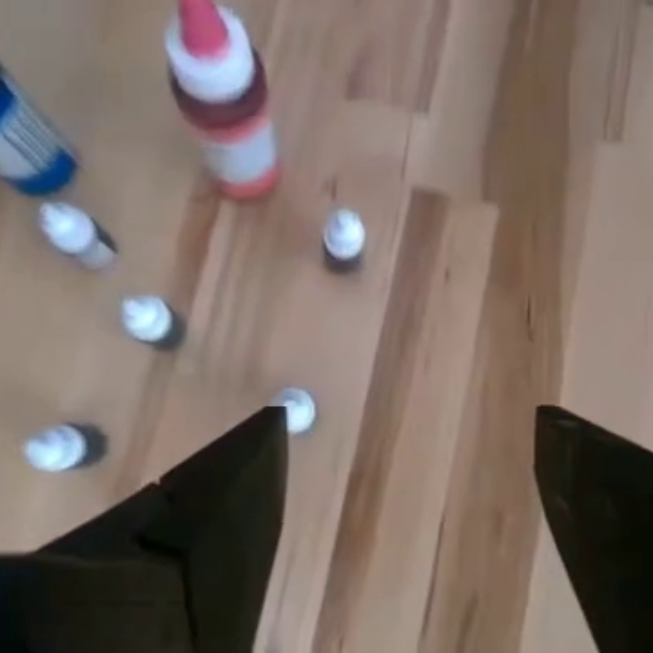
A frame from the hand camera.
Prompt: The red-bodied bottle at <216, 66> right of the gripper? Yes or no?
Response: no

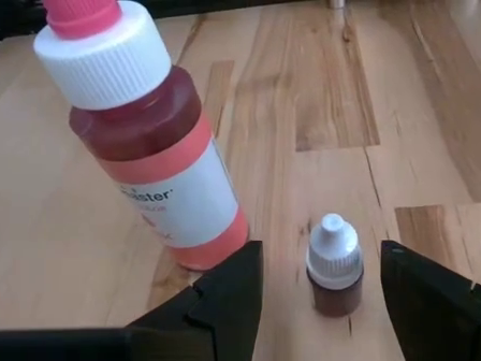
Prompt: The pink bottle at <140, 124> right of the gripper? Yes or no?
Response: no

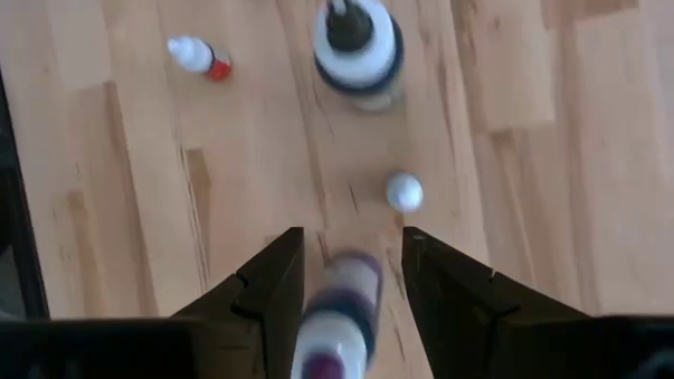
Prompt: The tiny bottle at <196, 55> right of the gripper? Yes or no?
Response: no

